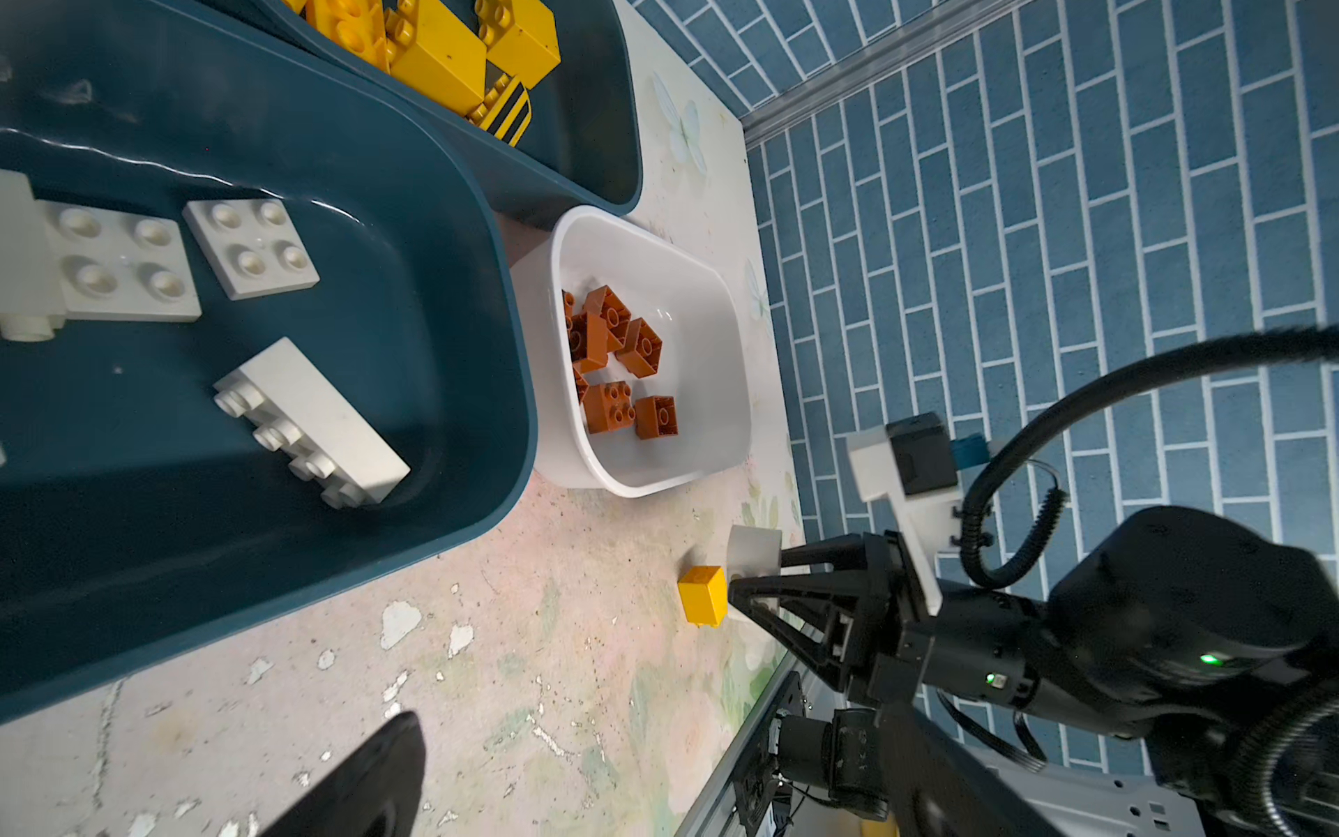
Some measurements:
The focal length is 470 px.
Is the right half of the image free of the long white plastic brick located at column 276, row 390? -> yes
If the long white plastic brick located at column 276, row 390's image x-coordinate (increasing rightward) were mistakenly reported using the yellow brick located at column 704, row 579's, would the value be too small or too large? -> too large
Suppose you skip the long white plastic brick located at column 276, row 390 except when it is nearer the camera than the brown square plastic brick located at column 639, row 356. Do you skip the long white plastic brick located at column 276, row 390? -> no
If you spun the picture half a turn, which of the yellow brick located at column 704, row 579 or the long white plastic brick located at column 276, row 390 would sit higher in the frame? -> the yellow brick
